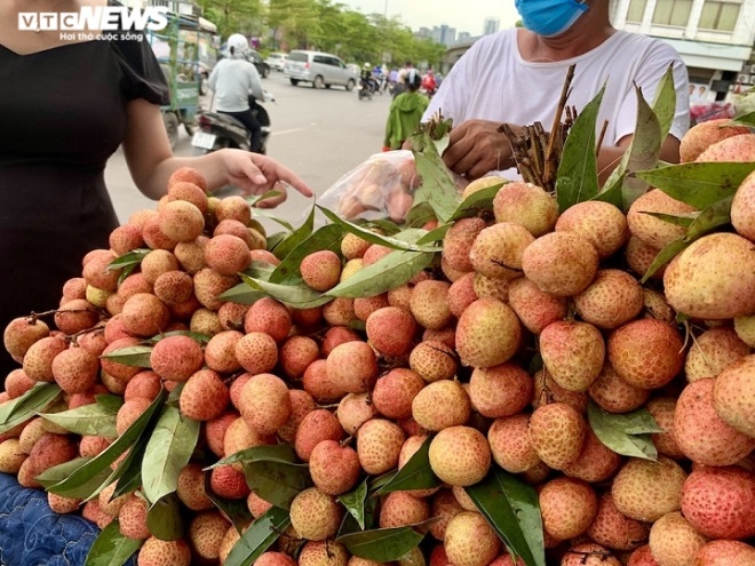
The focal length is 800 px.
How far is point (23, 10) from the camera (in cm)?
126.8
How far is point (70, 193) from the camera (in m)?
1.340
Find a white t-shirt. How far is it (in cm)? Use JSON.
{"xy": [543, 84], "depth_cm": 143.0}
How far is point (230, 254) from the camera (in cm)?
107.9
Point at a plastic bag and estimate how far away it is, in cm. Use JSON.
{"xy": [379, 188], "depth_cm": 137.6}
